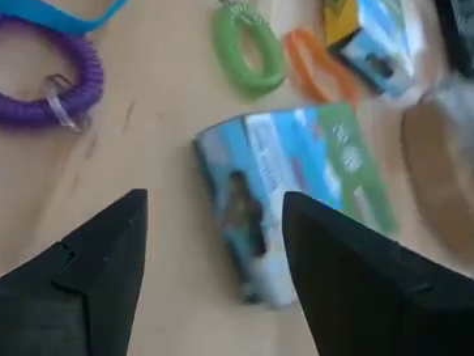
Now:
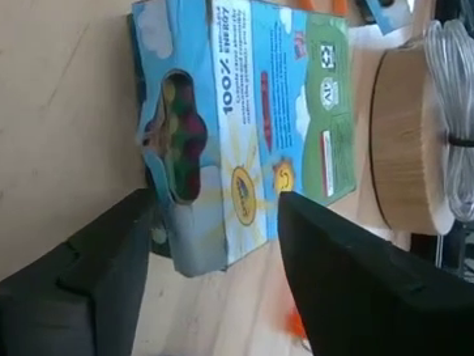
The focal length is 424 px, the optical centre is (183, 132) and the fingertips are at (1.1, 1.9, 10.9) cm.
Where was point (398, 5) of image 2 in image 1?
[399, 74]
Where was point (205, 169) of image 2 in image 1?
[267, 231]
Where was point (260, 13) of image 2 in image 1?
[280, 119]
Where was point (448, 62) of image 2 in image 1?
[459, 107]
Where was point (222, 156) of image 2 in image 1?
[276, 220]
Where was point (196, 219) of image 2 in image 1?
[269, 265]
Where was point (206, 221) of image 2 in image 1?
[276, 266]
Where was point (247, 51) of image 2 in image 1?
[277, 146]
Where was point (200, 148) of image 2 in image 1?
[260, 218]
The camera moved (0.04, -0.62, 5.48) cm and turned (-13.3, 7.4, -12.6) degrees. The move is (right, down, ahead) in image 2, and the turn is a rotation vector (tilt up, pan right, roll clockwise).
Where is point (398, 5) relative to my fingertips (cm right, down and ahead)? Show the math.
In image 1: (399, 74)
Lens distortion: small
Corrected for the turn = (399, 74) rotated by (13.3, -7.4, 12.6) degrees = (360, 19)
Shift in x = 360 − 398 = -38 px
Pixels from centre = 360 − 183 = 177 px
Depth = (focal length × move right − pixels from centre × move ahead) / shift = (424 × 0.04 − 177 × 5.48) / (-38) = (16.96 − 969.96) / (-38) = -953 / (-38) = 25.1 cm
Right of the camera ≈ 12.9 cm
Down from the camera ≈ -7.5 cm
From the fingertips = (right, down, depth) − fingertips = (12.9, -7.5, 25.1) − (1.1, 1.9, 10.9) = (11.8, -9.4, 14.2) cm
Between the fingers? no
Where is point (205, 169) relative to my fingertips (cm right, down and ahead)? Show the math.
In image 1: (267, 231)
Lens distortion: small
Corrected for the turn = (267, 231) rotated by (13.3, -7.4, 12.6) degrees = (198, 140)
Shift in y = 140 − 169 = -29 px
Pixels from centre = 140 − 132 = 8 px
Depth = (focal length × move down − pixels from centre × move ahead) / shift = (424 × (-0.62) − 8 × 5.48) / (-29) = (-262.88 − 43.84) / (-29) = -306.72 / (-29) = 10.6 cm
Right of the camera = (x − centre x) × depth / focal length = (205 − 183) × 10.6 / 424 = 0.5 cm
Down from the camera = (y − centre y) × depth / focal length = (169 − 132) × 10.6 / 424 = 0.9 cm
From the fingertips = (right, down, depth) − fingertips = (0.5, 0.9, 10.6) − (1.1, 1.9, 10.9) = (-0.6, -1.0, -0.3) cm
Between the fingers? yes
